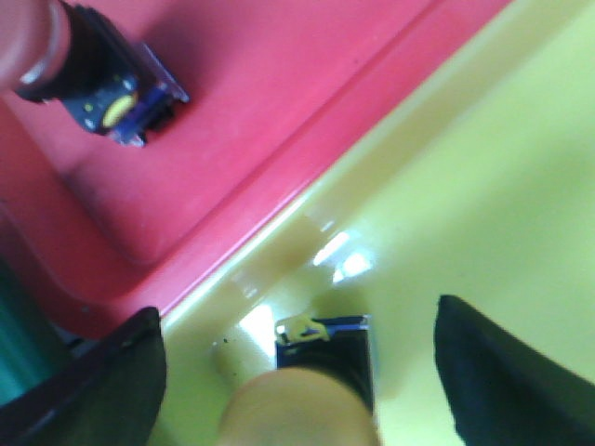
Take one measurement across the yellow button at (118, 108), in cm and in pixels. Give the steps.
Actual span ≈ 1.5 cm
Opposite edges: (102, 125), (133, 94)
Apparent span = √((133 - 102)² + (125 - 94)²) = 44 px
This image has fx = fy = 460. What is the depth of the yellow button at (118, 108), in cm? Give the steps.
Distance = focal length · actual span / apparent span = 460 · 1.5 / 44 = 15.7 cm
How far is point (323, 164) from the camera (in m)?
0.147
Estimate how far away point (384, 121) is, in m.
0.144
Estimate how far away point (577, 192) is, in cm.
15.9
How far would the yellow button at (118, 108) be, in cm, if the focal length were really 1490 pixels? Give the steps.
Distance = focal length · actual span / apparent span = 1490 · 1.5 / 44 = 50.8 cm
